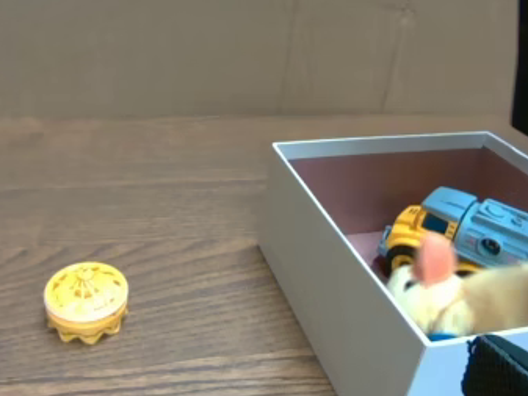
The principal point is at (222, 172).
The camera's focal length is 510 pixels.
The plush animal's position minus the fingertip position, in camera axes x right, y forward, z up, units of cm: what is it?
[17.2, 18.9, -3.5]
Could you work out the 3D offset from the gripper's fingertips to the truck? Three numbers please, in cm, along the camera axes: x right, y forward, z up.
[18.3, 23.6, -0.7]
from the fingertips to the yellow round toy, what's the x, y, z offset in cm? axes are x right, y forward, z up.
[-8.2, 22.2, -3.8]
